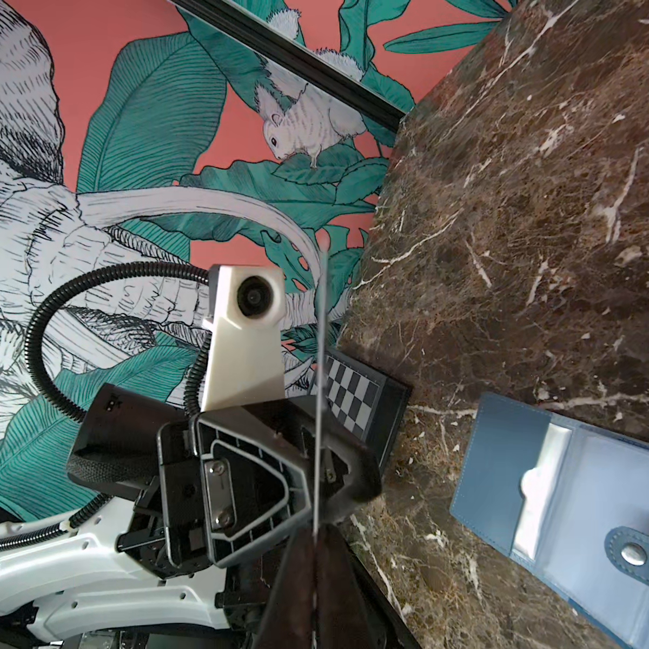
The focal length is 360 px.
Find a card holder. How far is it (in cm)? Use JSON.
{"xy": [573, 496], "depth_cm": 23.6}
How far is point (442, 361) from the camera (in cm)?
41.1
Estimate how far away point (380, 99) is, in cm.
76.3
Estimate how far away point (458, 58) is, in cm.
61.9
